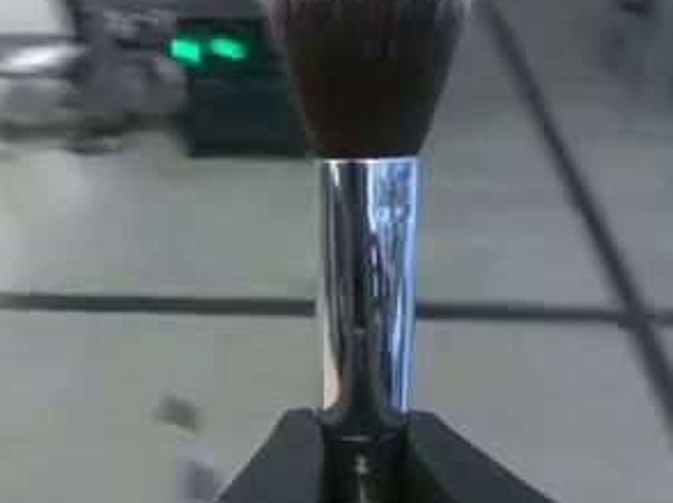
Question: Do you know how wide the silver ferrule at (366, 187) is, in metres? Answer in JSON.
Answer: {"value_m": 0.012}

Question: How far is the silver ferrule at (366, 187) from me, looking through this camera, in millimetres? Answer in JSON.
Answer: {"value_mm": 89}

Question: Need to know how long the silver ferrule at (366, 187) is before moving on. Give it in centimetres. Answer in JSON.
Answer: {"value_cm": 3.5}

